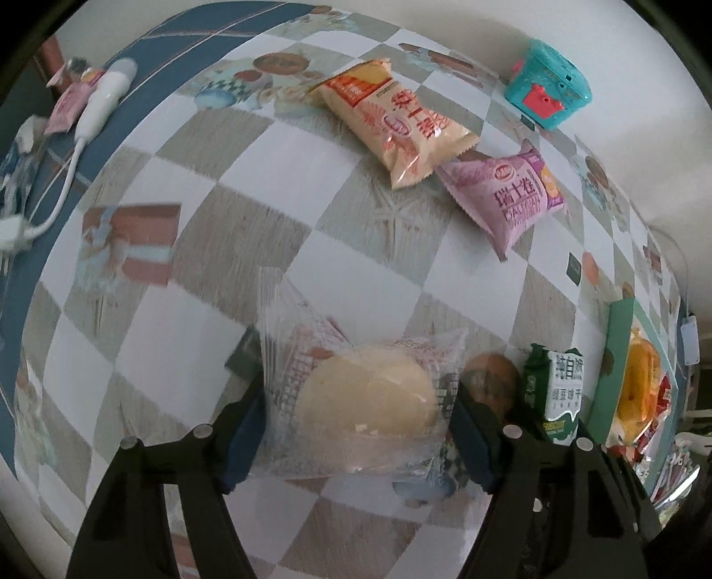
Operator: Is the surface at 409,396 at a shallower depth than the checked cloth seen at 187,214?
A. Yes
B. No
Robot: A
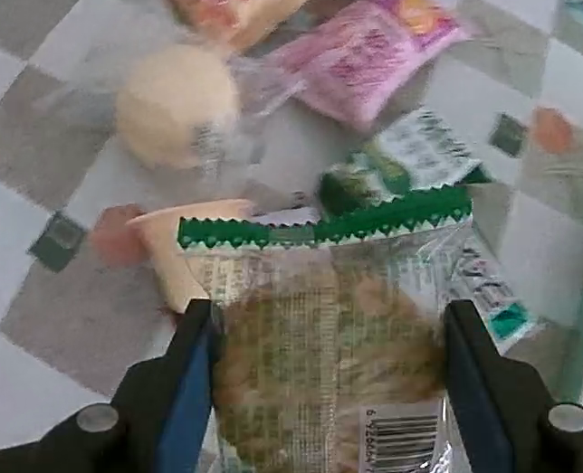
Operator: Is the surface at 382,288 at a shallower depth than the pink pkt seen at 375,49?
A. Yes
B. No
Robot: A
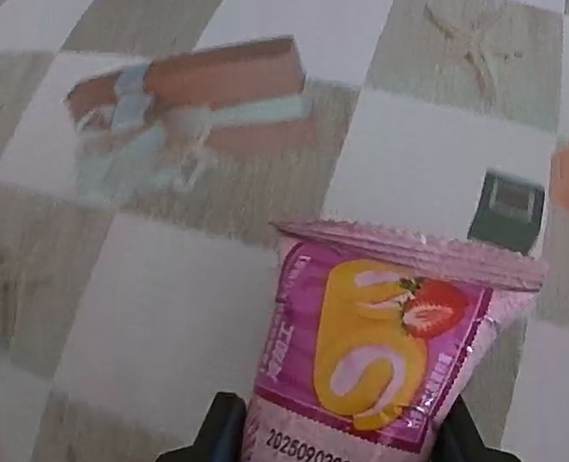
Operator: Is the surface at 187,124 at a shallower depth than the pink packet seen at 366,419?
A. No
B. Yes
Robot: A
